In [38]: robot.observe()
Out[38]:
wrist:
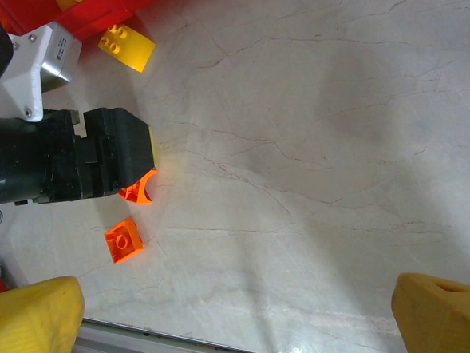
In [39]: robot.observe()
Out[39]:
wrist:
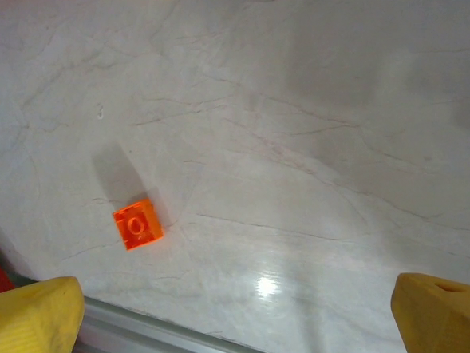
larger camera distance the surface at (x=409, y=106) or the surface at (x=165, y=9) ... The surface at (x=165, y=9).
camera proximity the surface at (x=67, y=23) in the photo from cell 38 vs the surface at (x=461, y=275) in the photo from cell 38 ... The surface at (x=461, y=275) in the photo from cell 38.
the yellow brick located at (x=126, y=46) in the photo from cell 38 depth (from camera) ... 29.5 cm.
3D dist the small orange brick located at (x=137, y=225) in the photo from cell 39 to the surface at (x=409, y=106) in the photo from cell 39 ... 19.5 cm.
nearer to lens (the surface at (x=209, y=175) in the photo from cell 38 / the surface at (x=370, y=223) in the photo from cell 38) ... The surface at (x=370, y=223) in the photo from cell 38.
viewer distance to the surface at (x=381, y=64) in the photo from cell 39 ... 17.0 cm.
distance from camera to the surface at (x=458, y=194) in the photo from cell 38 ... 19.0 cm.
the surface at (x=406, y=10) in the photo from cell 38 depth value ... 20.8 cm.
